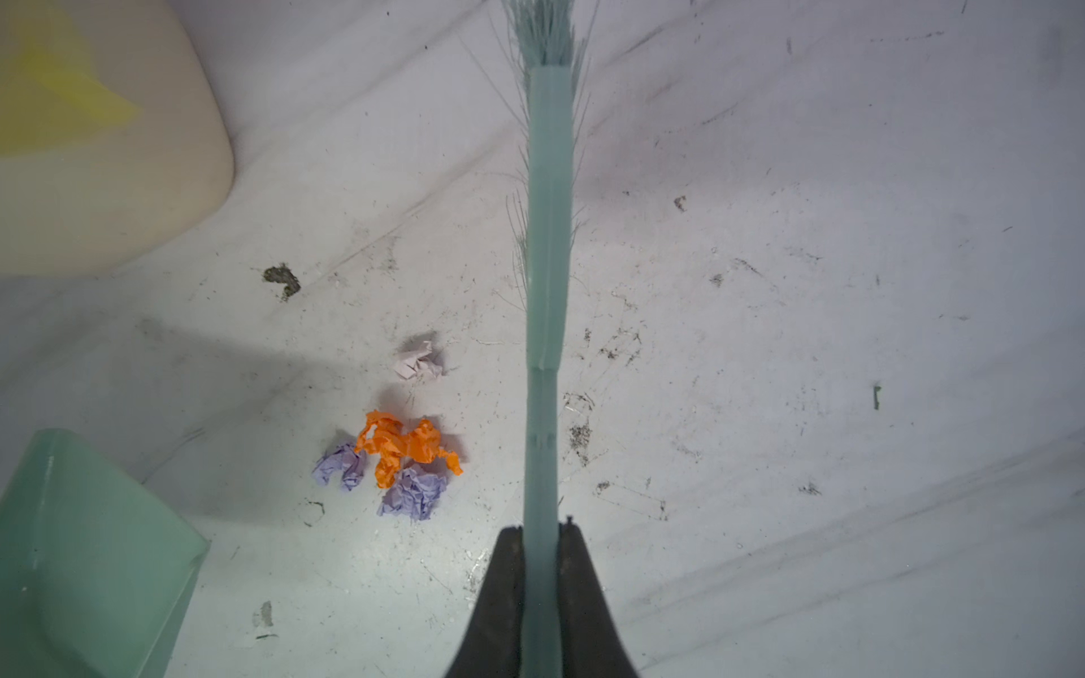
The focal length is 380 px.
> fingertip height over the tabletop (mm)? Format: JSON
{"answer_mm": 181}
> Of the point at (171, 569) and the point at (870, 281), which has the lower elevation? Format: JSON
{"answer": "point at (870, 281)"}
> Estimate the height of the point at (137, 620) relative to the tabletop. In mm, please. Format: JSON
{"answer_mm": 106}
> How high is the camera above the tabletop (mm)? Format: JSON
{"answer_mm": 275}
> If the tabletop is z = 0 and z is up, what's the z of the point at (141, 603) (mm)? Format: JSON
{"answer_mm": 105}
